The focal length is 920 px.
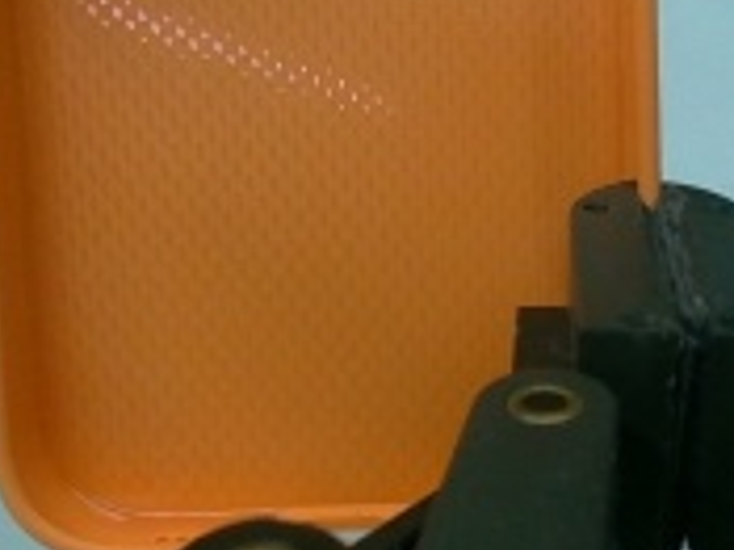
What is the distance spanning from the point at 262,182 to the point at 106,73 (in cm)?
2.1

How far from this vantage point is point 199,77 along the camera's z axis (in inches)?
4.38

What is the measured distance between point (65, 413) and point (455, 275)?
47 millimetres

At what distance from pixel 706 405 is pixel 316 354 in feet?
0.186

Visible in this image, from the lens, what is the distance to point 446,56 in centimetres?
10.6

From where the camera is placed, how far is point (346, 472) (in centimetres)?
12.1

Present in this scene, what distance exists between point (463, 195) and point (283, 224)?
22mm

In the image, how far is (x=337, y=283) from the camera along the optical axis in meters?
0.115

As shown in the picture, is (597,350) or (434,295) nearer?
(597,350)

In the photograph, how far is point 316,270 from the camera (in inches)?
4.51

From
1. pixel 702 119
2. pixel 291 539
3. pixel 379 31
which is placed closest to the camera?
pixel 291 539

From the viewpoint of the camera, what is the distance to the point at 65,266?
11.3 cm

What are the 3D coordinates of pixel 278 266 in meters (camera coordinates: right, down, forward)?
(-0.010, -0.001, 0.115)

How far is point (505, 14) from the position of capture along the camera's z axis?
0.103 meters

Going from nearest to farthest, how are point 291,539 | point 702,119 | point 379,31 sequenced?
point 291,539
point 379,31
point 702,119

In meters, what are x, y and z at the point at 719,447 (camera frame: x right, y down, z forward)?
(0.029, 0.014, 0.071)

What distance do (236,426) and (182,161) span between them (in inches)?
1.29

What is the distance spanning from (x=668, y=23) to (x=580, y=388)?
325 millimetres

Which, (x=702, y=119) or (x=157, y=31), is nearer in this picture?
(x=157, y=31)

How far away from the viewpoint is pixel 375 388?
118 millimetres

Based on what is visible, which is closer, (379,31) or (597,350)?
(597,350)

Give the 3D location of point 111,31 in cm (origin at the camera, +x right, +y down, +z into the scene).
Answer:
(-2.8, -2.8, 10.9)

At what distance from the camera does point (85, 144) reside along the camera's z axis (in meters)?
0.111
